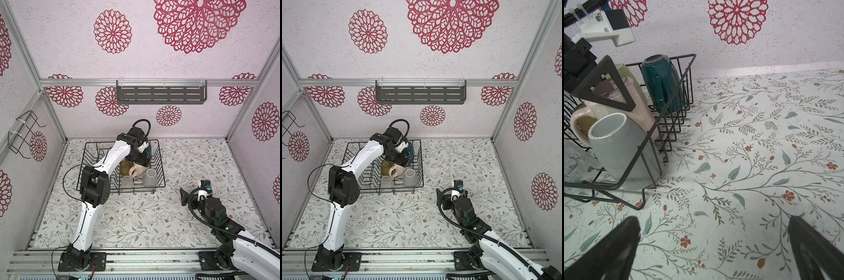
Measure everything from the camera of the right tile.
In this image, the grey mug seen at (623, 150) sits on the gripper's left.
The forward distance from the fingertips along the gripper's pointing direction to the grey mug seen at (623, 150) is 12 centimeters.
